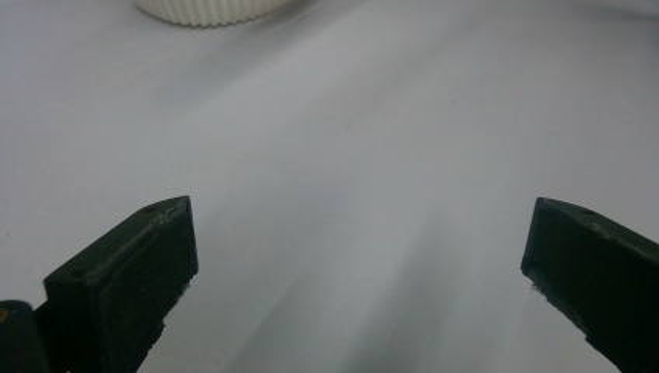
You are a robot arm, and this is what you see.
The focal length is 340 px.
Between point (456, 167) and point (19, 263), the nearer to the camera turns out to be point (19, 263).
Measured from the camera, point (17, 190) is 153 mm away.
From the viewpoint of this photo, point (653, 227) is 158 mm away.
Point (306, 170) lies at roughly 168 mm from the camera.
